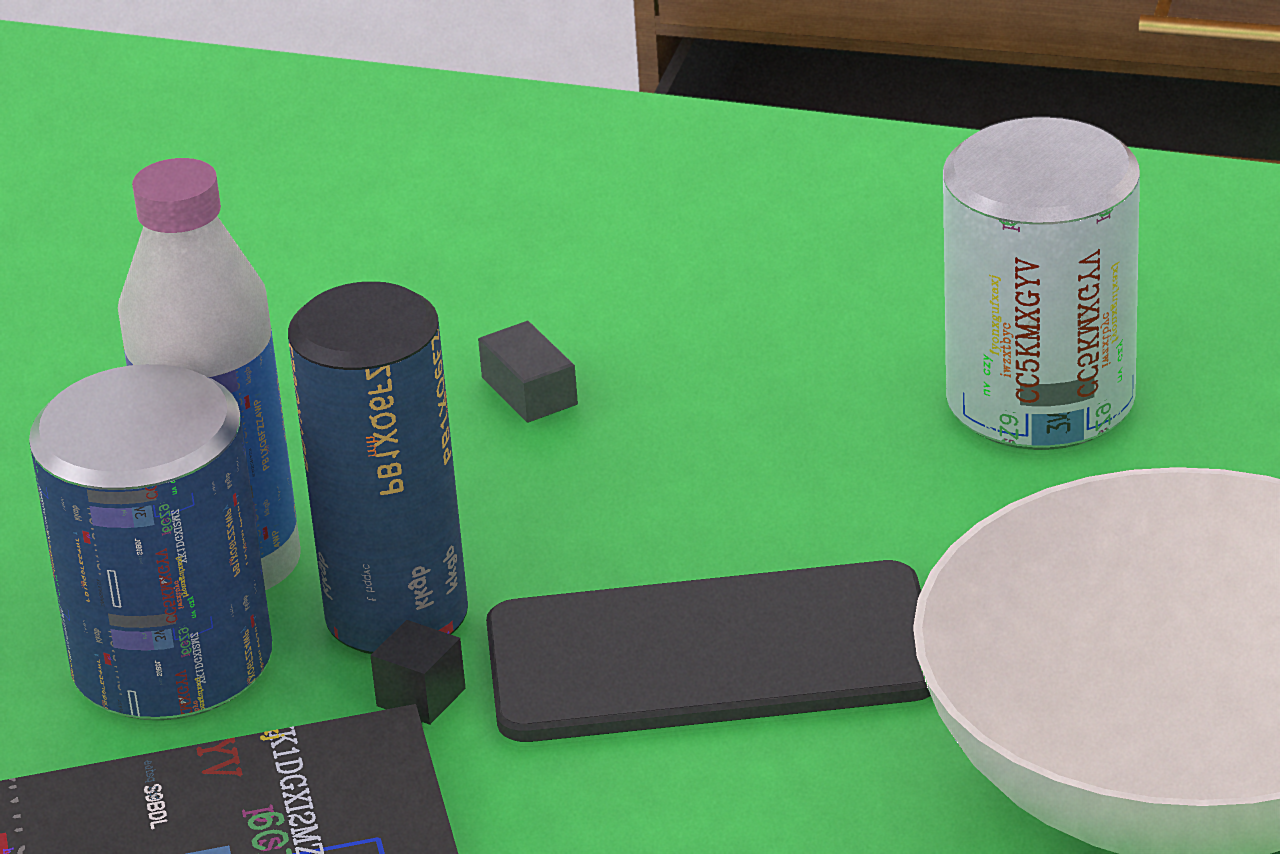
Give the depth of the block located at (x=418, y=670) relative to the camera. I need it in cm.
It's 136 centimetres away.

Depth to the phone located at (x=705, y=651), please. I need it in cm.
The phone located at (x=705, y=651) sits about 139 centimetres away.

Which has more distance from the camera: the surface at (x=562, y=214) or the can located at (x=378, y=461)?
The surface at (x=562, y=214) sits farther back.

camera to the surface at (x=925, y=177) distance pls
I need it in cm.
About 166 centimetres.

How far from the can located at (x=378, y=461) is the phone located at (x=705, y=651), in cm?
Somewhere around 14 centimetres.

